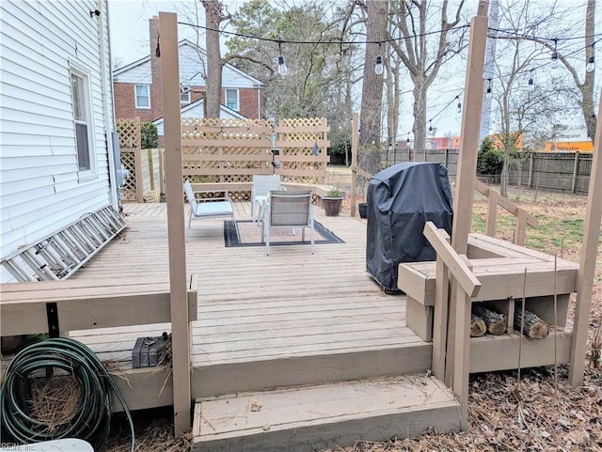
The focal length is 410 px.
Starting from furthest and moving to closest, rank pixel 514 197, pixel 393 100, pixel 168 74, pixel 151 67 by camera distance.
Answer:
pixel 151 67
pixel 393 100
pixel 514 197
pixel 168 74

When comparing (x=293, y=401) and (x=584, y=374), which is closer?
(x=293, y=401)

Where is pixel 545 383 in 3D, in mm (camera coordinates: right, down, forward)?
(1535, 994, 2594)

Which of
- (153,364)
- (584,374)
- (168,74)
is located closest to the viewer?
(168,74)

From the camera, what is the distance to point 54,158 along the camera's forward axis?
409cm

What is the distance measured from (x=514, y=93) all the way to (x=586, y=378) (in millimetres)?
9918

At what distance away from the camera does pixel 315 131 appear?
8.60 metres

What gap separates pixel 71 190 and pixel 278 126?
5444 millimetres

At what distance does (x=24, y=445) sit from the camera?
181 cm

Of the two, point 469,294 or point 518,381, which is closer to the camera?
point 469,294

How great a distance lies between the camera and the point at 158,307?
2.06m

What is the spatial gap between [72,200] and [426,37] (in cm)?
1160

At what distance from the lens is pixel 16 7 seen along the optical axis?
3.30m

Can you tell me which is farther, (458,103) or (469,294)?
(458,103)

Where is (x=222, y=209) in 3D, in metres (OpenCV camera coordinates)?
(-1.03, -0.22, 5.42)

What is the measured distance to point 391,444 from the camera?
6.76 feet

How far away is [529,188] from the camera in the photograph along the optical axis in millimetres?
13250

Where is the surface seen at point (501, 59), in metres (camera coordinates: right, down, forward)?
(5.44, -4.51, 11.18)

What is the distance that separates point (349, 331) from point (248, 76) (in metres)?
19.5

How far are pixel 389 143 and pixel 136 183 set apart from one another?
21.7ft

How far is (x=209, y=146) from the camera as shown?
9.16 metres

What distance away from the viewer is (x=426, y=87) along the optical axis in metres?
13.2

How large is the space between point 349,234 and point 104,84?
14.2 ft
